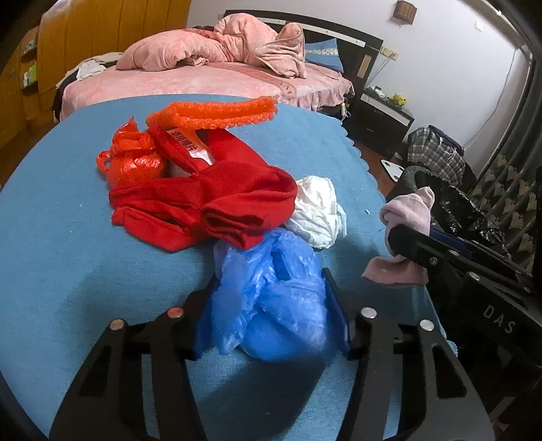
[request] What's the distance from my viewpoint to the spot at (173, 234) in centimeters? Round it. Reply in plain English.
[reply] 13 cm, roughly.
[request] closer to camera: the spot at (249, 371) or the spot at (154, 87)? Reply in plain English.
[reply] The spot at (249, 371), by the look of it.
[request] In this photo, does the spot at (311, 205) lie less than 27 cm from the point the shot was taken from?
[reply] Yes
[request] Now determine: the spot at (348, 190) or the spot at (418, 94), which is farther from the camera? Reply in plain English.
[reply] My answer is the spot at (418, 94).
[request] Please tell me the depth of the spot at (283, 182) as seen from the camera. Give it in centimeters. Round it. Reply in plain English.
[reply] About 14 cm from the camera.
